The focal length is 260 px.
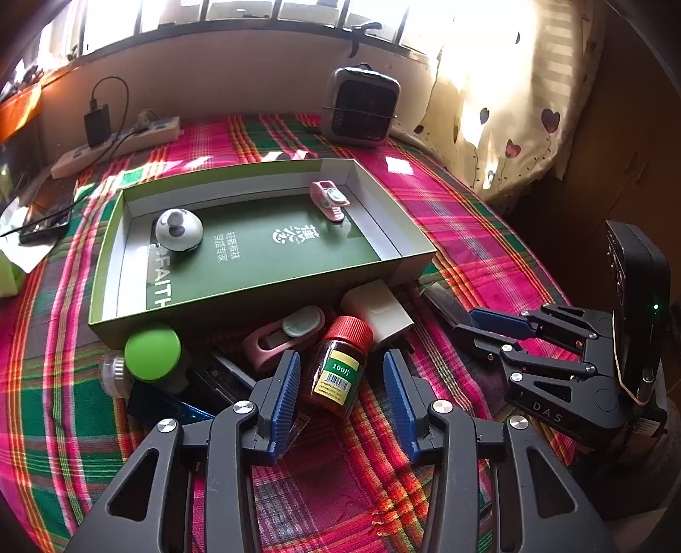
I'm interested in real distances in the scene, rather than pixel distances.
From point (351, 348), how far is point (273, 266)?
92 mm

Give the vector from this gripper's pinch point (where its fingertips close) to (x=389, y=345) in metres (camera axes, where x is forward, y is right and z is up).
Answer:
(0.035, 0.032, -0.002)

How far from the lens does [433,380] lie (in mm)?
163

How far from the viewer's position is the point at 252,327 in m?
0.157

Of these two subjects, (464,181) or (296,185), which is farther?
(464,181)

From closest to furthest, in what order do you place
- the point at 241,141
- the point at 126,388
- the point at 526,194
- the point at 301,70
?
the point at 126,388 → the point at 241,141 → the point at 301,70 → the point at 526,194

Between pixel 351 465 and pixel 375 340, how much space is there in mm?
75

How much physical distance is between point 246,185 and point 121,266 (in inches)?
5.43

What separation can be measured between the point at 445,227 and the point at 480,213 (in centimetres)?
11.3

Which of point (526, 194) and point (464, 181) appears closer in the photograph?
point (464, 181)

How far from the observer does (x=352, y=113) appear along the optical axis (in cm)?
34.1

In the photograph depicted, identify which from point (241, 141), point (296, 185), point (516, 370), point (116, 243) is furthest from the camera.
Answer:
point (241, 141)

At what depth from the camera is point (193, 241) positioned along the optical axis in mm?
179

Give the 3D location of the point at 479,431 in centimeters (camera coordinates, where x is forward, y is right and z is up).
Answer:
(6.7, 4.5, -4.6)

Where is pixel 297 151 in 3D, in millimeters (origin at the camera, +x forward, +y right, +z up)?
(329, -59, 193)

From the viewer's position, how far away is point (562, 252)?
66.3 cm

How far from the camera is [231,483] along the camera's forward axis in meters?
0.046

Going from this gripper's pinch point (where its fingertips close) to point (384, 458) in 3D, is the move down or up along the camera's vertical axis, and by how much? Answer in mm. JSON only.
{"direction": "down", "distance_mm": 61}

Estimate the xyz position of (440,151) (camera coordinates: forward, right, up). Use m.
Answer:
(0.552, 0.250, 0.341)

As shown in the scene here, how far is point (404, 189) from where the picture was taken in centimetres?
32.4

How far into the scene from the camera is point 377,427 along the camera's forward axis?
13.6 centimetres

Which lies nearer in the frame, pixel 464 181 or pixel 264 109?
pixel 264 109

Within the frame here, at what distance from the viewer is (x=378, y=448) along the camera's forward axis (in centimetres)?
12.8

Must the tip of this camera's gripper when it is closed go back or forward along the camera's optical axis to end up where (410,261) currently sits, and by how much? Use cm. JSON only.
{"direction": "forward", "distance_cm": 5.5}

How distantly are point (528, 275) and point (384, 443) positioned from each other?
283 millimetres

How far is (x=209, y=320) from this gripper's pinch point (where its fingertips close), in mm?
76

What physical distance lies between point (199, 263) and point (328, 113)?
316 mm
